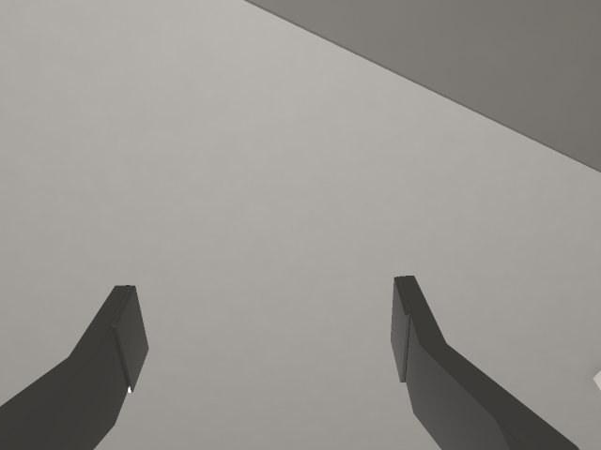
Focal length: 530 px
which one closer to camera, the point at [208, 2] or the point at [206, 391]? point at [208, 2]
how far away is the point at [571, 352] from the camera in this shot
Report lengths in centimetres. 175
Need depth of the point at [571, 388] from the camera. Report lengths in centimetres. 183
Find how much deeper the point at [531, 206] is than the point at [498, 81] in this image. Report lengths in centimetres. 108
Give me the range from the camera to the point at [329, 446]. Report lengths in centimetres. 196
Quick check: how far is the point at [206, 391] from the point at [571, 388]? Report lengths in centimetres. 126
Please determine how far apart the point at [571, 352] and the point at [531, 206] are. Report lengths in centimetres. 60
